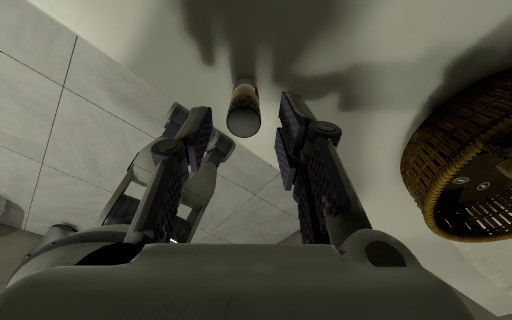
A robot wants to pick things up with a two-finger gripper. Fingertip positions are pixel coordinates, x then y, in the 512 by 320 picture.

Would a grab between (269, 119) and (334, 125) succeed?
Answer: No

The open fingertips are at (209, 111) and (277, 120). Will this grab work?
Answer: Yes

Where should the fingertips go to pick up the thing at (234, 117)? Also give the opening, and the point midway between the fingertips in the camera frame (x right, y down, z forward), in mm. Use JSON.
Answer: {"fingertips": [[216, 103], [273, 107]], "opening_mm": 46, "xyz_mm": [-9, -44, 164]}

